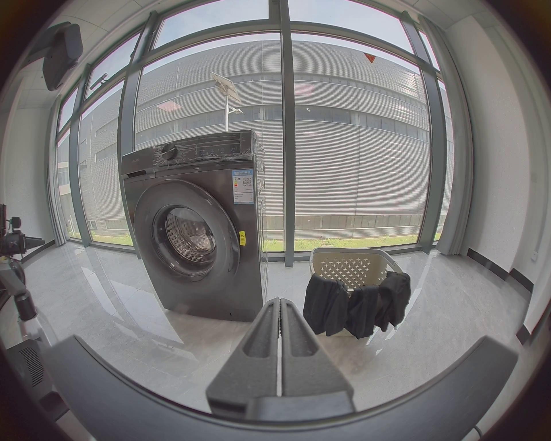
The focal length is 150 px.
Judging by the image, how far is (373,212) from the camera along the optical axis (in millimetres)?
1170

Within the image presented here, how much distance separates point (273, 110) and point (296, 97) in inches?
7.62

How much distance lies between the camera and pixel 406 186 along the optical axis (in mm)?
1094

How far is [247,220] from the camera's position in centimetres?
48.8

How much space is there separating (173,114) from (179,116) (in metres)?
0.070

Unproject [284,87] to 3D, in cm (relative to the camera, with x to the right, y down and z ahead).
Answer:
(5.4, -86.0, 76.4)

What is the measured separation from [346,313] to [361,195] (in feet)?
3.255

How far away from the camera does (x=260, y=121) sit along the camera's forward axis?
0.959 metres

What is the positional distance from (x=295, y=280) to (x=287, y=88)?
4.202ft

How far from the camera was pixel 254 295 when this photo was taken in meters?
0.586

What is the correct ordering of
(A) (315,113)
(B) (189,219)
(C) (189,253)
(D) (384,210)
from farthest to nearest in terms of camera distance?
(D) (384,210)
(A) (315,113)
(C) (189,253)
(B) (189,219)

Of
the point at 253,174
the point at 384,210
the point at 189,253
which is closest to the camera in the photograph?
the point at 253,174

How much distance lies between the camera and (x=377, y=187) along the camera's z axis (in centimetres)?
110.3

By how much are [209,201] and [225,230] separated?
0.107 metres

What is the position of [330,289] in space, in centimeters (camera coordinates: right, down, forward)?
(18.0, 22.8, 45.1)

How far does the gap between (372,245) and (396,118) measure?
1179mm

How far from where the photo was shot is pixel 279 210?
1.129 metres

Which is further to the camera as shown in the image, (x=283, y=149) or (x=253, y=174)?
(x=283, y=149)

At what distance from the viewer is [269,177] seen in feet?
3.508

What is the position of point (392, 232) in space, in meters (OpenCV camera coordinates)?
(1.138, 0.114, 1.229)

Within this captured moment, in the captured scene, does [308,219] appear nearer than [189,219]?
No

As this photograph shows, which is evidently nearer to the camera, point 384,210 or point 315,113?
point 315,113

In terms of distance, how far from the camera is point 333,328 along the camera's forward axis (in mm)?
413
